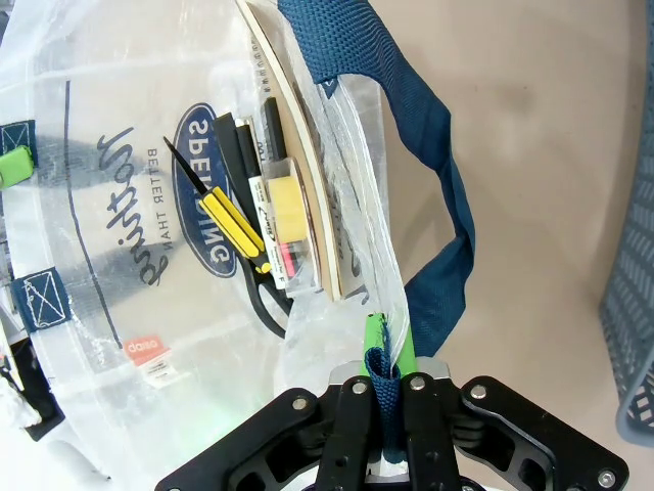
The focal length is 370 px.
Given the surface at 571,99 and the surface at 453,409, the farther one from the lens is the surface at 571,99.
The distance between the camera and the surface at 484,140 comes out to 26 centimetres.
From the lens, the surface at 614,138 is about 21 centimetres away.
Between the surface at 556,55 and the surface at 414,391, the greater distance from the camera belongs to the surface at 556,55.
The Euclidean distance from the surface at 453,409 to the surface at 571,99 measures 25 centimetres.
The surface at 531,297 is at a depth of 26 centimetres.
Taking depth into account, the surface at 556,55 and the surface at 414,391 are 27 centimetres apart.
